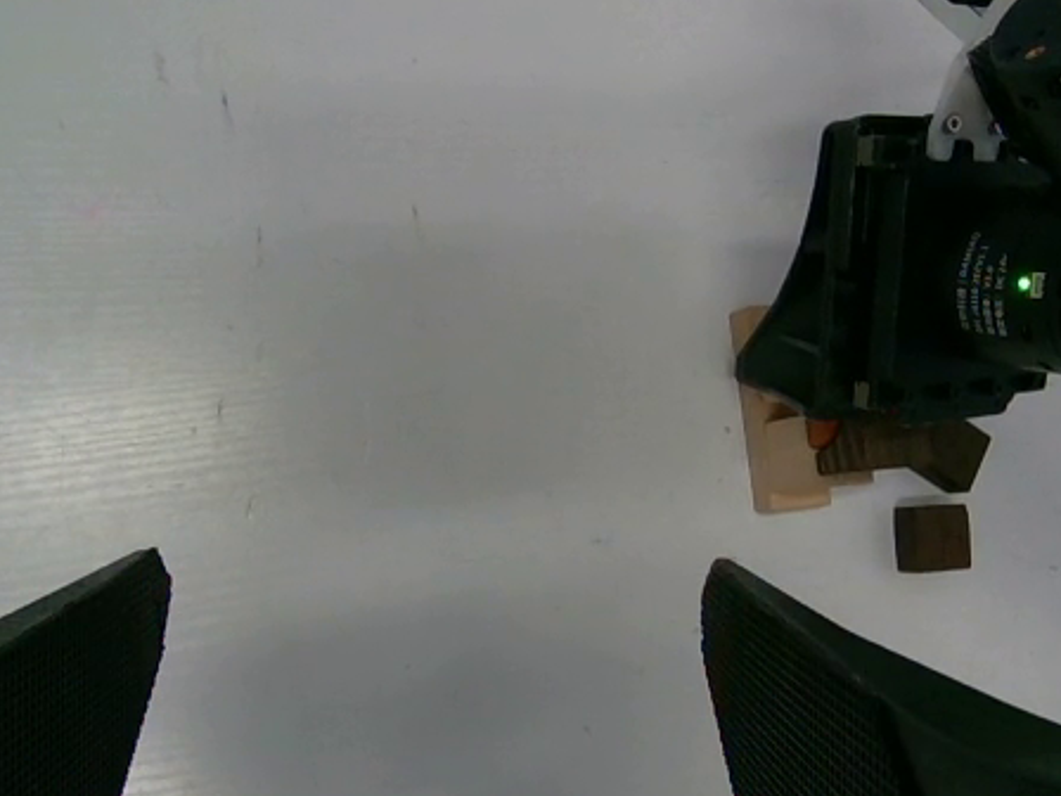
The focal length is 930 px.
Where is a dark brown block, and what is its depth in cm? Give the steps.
Position in the image: (929, 534)
Opposite edges: (896, 538), (969, 538)
Size in the image = 969 − 896 = 73 px
Actual size ≈ 3.3 cm
Distance from the camera = focal length × actual size / size in the image = 930 × 3.3 / 73 = 42.0 cm
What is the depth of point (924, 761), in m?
0.075
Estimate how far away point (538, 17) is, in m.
0.404
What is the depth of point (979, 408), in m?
0.318
